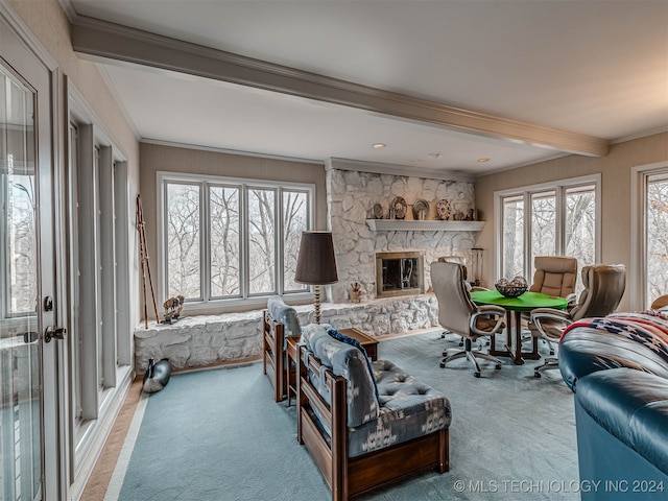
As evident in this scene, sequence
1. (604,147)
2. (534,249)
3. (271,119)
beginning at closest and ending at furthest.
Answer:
1. (271,119)
2. (604,147)
3. (534,249)

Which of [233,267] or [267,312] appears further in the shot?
[233,267]

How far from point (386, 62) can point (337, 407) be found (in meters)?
2.16

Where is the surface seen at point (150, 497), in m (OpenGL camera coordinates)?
(-0.99, -1.34, -1.74)

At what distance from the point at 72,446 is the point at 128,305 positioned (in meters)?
1.53

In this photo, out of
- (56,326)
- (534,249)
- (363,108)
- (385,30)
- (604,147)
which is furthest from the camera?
(534,249)

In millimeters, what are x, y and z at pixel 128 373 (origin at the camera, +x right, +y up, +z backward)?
(-1924, -1151, -3008)

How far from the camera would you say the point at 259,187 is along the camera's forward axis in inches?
172

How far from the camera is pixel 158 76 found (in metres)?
2.27

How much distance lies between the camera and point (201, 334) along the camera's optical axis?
11.7ft

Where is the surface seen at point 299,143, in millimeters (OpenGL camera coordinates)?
(-422, 1291, -3867)

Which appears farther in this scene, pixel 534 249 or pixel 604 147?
pixel 534 249

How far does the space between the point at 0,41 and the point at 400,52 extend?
1921 mm

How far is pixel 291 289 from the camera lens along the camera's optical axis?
4.59 metres

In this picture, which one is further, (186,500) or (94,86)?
(94,86)

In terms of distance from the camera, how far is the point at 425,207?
534cm

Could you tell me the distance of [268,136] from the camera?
359cm

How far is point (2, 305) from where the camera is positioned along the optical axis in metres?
1.14

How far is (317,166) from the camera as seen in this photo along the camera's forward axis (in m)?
4.69

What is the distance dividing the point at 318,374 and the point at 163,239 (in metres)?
2.88

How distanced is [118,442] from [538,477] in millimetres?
2703

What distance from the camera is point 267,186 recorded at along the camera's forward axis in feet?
14.4

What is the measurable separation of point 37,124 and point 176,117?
1.83 m
